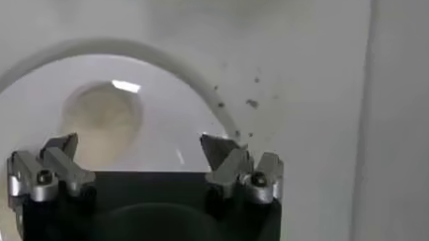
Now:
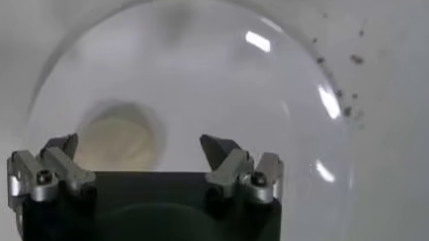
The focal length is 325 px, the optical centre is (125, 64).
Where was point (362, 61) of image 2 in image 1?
[257, 105]
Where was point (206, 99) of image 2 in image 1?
[119, 142]
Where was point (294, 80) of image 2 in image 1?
[195, 124]
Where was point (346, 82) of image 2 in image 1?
[243, 123]
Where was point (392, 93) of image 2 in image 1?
[282, 131]
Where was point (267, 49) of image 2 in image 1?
[171, 98]
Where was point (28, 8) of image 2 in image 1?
out of view
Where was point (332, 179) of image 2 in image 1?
hidden
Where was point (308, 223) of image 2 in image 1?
out of view
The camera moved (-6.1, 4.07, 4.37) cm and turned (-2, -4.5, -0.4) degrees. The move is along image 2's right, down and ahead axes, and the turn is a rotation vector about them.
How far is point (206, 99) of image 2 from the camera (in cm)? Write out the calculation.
Same point in image 1: (119, 142)
Lens distortion: small
With the camera's turn undone = (119, 142) rotated by (2, 4.5, 0.4) degrees = (144, 130)
Shift in x = 144 - 206 = -62 px
Pixels from centre = 144 - 125 = 19 px
Depth = (focal length * move right - pixels from centre * move ahead) / shift = (325 * (-6.1) - 19 * 4.37) / (-62) = (-1982.5 - 83.03) / (-62) = -2065.53 / (-62) = 33.3 cm
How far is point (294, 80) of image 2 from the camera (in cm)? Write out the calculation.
Same point in image 1: (195, 124)
Lens distortion: small
With the camera's turn undone = (195, 124) rotated by (2, 4.5, 0.4) degrees = (221, 114)
Shift in x = 221 - 294 = -73 px
Pixels from centre = 221 - 125 = 96 px
Depth = (focal length * move right - pixels from centre * move ahead) / shift = (325 * (-6.1) - 96 * 4.37) / (-73) = (-1982.5 - 419.52) / (-73) = -2402.02 / (-73) = 32.9 cm
